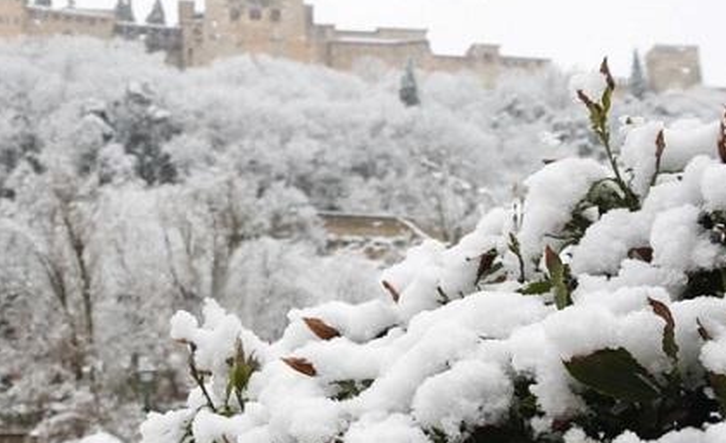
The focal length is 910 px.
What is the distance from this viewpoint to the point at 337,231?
45551 millimetres

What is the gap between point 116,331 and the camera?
100ft

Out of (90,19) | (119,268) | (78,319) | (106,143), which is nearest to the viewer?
(78,319)

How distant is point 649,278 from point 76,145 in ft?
175

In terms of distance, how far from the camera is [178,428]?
203cm

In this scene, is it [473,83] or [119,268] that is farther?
[473,83]

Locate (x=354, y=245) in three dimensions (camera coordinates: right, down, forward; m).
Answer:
(-0.41, 1.16, 43.76)

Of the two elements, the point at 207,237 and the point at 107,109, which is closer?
the point at 207,237

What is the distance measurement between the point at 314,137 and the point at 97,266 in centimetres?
3242

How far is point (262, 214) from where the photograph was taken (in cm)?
3689

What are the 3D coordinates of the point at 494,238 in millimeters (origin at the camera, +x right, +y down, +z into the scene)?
(275, 36, 1907)

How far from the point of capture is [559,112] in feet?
236

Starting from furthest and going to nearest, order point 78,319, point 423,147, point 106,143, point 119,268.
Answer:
1. point 423,147
2. point 106,143
3. point 119,268
4. point 78,319

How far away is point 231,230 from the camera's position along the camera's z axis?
2752cm

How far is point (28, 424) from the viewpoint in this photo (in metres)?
26.5

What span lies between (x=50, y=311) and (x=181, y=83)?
3760 cm

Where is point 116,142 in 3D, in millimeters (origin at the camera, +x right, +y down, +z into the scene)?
(-14175, -4558, 53099)

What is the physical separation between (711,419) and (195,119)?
59841 millimetres

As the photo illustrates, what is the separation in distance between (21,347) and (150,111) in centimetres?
2636

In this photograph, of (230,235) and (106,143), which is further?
(106,143)

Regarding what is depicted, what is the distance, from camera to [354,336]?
1912 mm

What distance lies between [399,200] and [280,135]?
10673 mm

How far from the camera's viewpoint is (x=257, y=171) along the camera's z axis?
5423 centimetres
